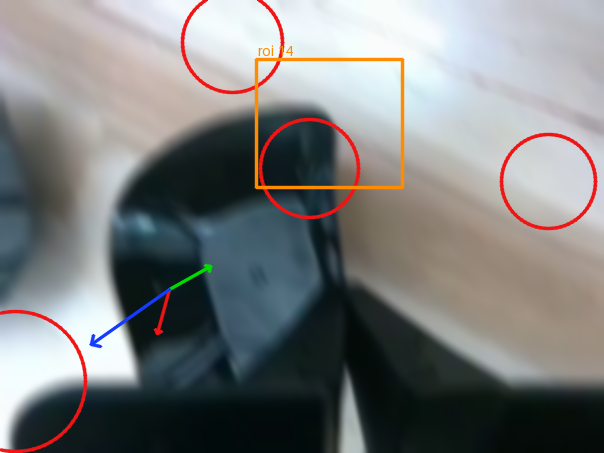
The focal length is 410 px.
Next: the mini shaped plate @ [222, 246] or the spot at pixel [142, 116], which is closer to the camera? The mini shaped plate @ [222, 246] is nearer the lens.
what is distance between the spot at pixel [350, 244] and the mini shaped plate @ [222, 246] Looks like 0.043m.
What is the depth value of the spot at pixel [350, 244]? Around 0.131m.
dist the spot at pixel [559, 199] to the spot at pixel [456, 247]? Somewhere around 0.031m.
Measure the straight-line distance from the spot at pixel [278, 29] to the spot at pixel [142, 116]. About 0.056m.
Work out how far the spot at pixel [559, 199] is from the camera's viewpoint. Looks like 0.113m.
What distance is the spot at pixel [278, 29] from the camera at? Roughly 0.127m from the viewpoint.
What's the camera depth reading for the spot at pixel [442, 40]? Around 0.115m.
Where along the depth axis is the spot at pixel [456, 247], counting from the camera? Close to 0.123m.
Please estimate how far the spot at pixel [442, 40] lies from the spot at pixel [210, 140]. Roughly 0.071m in a straight line.
